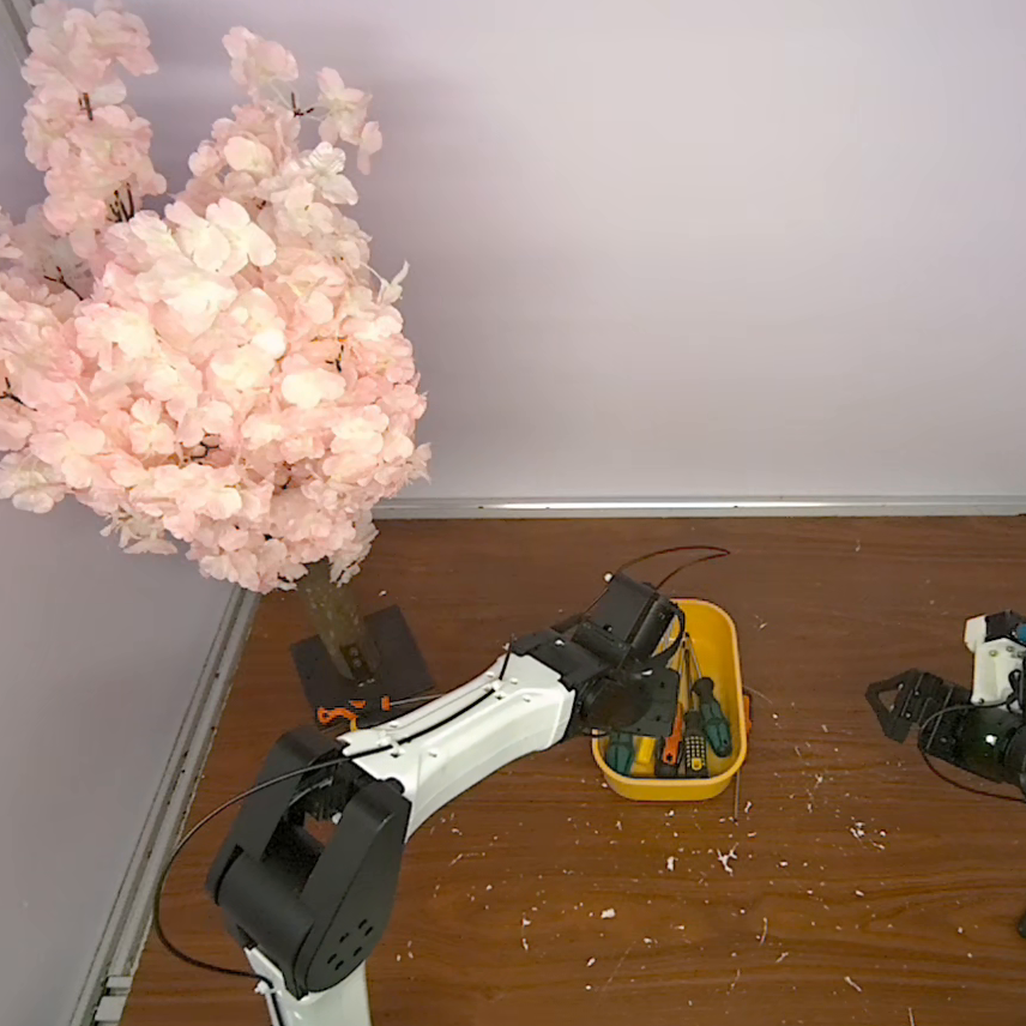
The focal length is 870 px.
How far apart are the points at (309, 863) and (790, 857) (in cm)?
55.2
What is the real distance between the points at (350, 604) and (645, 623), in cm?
39.4
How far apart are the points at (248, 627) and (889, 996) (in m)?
0.86
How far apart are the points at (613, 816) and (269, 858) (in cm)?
49.3
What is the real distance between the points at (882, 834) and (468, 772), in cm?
54.3
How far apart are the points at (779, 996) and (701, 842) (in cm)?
16.7
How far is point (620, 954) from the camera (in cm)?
84.9
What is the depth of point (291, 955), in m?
0.48
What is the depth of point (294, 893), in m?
0.49
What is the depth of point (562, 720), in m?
0.64
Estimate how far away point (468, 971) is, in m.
0.84
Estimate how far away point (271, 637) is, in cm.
110.4
